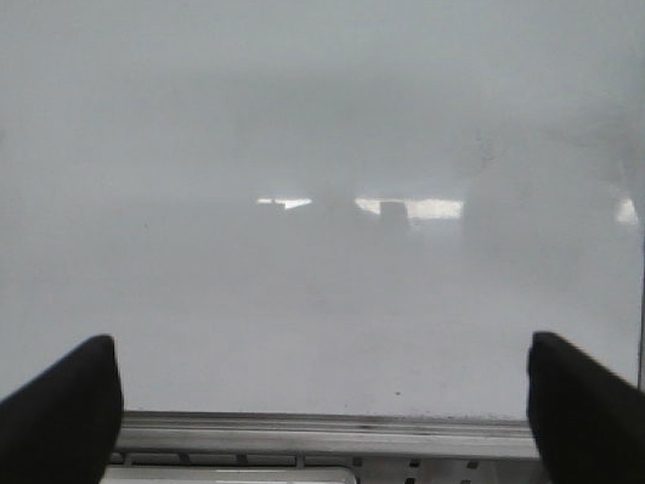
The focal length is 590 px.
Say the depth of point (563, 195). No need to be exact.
28 cm
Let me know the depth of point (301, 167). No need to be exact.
28 cm
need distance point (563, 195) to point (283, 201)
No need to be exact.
13 cm
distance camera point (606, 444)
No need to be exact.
8 cm
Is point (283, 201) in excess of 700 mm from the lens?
No
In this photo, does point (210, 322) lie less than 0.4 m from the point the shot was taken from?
Yes
